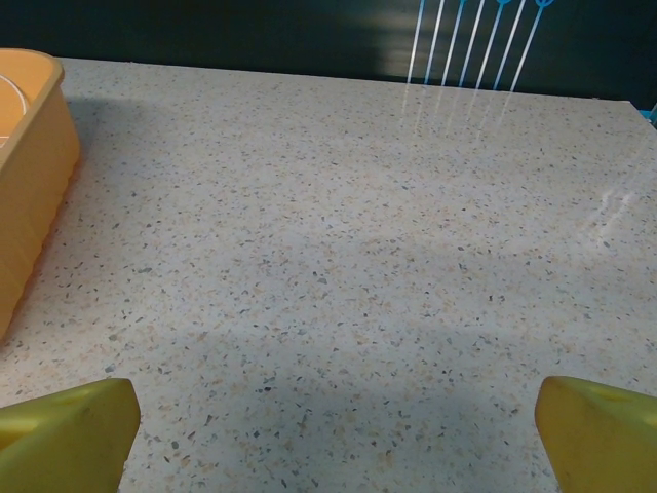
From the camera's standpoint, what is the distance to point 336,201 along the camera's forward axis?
27.8 cm

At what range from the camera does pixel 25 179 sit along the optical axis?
0.668 ft

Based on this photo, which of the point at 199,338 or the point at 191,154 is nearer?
the point at 199,338

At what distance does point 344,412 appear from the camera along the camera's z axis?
176 mm

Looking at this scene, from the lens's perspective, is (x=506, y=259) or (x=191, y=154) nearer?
(x=506, y=259)

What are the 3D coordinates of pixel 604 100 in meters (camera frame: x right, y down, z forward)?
(0.284, -0.156, 0.411)

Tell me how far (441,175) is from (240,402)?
0.218m

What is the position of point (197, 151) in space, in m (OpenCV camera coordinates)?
(-0.104, -0.078, 0.315)

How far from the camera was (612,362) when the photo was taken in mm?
199

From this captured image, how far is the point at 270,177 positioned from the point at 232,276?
9.7cm

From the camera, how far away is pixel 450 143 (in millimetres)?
339

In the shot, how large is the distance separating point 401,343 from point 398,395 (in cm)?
2.8

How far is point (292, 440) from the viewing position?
6.58 inches

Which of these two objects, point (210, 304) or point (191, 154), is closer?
point (210, 304)

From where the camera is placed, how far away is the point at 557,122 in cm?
37.4

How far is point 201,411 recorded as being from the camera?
17.4cm

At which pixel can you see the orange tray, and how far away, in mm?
(30, 175), 211 mm

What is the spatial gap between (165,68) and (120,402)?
42.4cm
